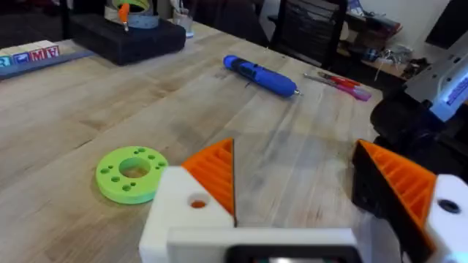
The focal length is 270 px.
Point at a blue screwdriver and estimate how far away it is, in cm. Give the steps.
Location: (260, 75)
Edge pixels: (256, 84), (265, 67)
Span in the image = sqrt((265 - 256)^2 + (84 - 67)^2) = 19 px
True span ≈ 4.7 cm
Depth = focal length * true span / span in the image = 270 * 4.7 / 19 = 66.8 cm
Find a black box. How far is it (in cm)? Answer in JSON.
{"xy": [129, 36], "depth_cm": 58.1}
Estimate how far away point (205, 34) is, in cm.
92.7
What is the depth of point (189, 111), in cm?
51.3
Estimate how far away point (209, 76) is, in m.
0.659
